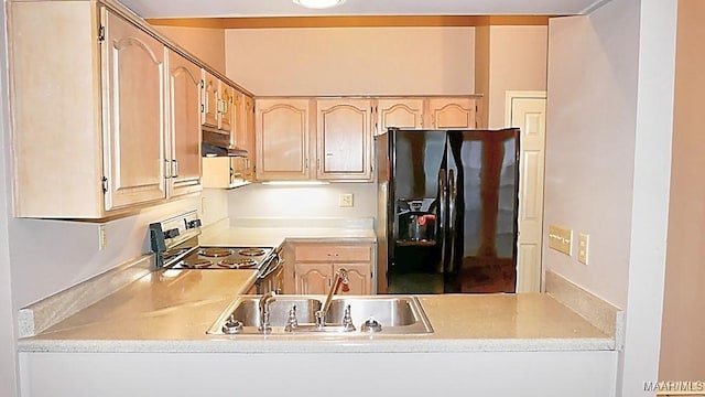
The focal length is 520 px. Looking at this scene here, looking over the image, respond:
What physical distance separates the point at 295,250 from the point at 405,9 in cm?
256

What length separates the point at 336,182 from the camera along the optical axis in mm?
4648

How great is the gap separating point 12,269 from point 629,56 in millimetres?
2112

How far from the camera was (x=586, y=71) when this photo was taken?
6.65 ft

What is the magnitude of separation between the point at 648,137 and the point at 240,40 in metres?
3.98

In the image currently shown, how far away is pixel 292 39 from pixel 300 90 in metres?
0.49

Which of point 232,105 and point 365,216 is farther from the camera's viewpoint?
point 365,216

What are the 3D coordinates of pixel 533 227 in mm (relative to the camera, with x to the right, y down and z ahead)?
(1523, 245, 4383)

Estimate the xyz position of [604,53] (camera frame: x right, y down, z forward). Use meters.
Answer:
(0.91, -0.52, 1.89)

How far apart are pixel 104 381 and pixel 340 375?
0.79 meters

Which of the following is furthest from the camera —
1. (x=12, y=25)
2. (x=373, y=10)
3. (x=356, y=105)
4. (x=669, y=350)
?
(x=356, y=105)

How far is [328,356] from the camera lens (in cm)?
175

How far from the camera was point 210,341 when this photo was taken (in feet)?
5.68

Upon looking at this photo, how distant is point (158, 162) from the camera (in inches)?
82.3

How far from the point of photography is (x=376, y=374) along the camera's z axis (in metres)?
1.76

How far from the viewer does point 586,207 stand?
79.1 inches

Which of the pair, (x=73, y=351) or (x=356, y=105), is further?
(x=356, y=105)

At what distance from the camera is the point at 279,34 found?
4.84 m

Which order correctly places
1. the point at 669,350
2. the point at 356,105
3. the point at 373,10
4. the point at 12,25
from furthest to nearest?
the point at 356,105 → the point at 669,350 → the point at 373,10 → the point at 12,25

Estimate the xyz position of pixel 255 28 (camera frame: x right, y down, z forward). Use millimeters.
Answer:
(-909, -1586, 4859)

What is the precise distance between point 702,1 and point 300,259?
10.5ft

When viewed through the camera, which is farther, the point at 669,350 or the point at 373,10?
the point at 669,350

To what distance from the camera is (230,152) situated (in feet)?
11.0
